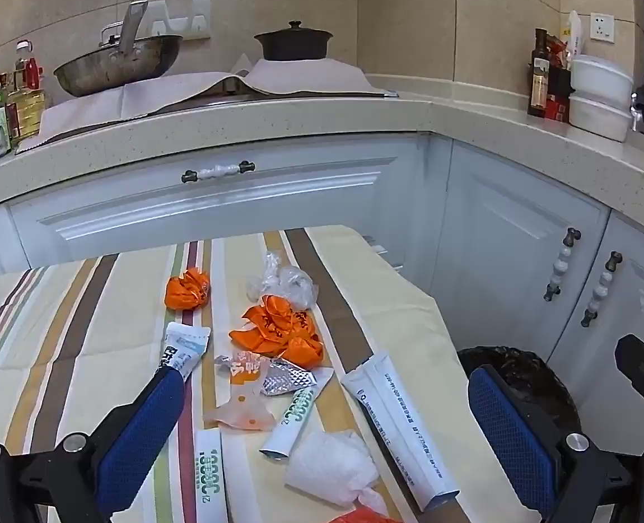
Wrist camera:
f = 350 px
<question>Estimate, in the real 3D scene, the distance from the small orange ball located at (187, 290) to the speckled beige stone counter located at (304, 119). I need it in cm.</question>
<answer>34.0</answer>
<question>28 centimeters — is the long white carton located at (400, 427) closer than that to the camera? True or false?</question>
<answer>true</answer>
<question>Is the silver foil blister located at (285, 377) nearer the camera than the flat white strip box located at (215, 489) is? True or false?</question>
<answer>false</answer>
<question>Judging from the image, how far is the wadded white tissue located at (332, 466) from the long white carton located at (400, 427) in cm?</question>
<answer>5.4</answer>
<question>From the camera's viewpoint, is the white tube located at (296, 419) closer in than the small orange ball located at (187, 290)? True or false?</question>
<answer>true</answer>
<question>If I'm looking through this camera, how far away is the speckled beige stone counter located at (304, 119) in cm?</question>
<answer>52.3</answer>
<question>Please verify whether the lens is less than 10 centimeters from the wadded white tissue located at (332, 466). True or false?</question>
<answer>false</answer>
<question>What is the distance between the camera and the point at (87, 145) in cm?</question>
<answer>40.8</answer>
